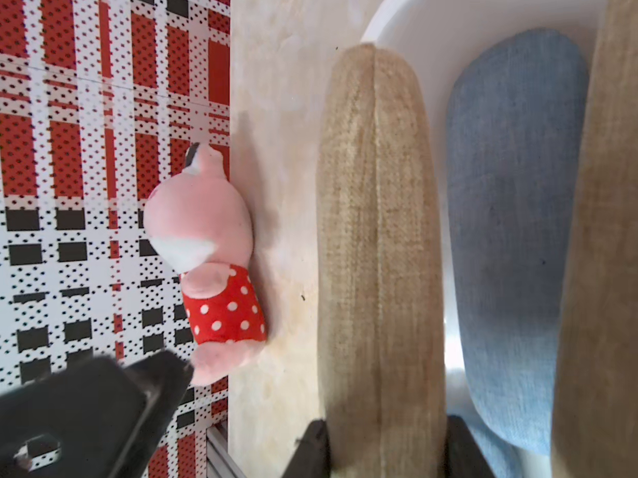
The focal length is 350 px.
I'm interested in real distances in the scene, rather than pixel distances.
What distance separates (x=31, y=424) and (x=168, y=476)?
0.493 meters

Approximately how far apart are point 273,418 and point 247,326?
3.79 inches

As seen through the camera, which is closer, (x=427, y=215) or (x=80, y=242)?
(x=427, y=215)

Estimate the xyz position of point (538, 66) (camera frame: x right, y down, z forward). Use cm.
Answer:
(8.2, -6.0, 11.9)

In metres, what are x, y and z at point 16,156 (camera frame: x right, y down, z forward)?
(-0.273, -0.070, 0.384)

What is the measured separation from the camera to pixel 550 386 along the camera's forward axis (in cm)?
11.5

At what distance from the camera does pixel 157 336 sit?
473mm

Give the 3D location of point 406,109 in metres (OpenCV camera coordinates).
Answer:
(0.021, -0.028, 0.080)

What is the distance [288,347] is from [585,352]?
0.916 feet

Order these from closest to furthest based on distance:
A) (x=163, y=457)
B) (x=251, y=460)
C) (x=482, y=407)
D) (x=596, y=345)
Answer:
(x=596, y=345) → (x=482, y=407) → (x=251, y=460) → (x=163, y=457)

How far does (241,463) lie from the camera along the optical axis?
41.8 centimetres

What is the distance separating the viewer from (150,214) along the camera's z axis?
1.123ft

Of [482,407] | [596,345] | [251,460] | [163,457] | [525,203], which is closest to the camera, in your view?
[596,345]

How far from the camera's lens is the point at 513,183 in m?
0.123

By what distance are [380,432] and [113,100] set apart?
44.5 cm

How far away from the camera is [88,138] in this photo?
41.2 centimetres

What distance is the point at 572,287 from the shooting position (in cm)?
7.8

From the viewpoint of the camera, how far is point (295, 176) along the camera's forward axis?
309 millimetres

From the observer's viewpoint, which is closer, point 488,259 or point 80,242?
point 488,259

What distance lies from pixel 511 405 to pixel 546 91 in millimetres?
114

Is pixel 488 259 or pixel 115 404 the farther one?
pixel 488 259

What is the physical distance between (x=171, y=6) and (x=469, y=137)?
16.71 inches

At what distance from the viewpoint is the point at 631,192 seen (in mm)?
65
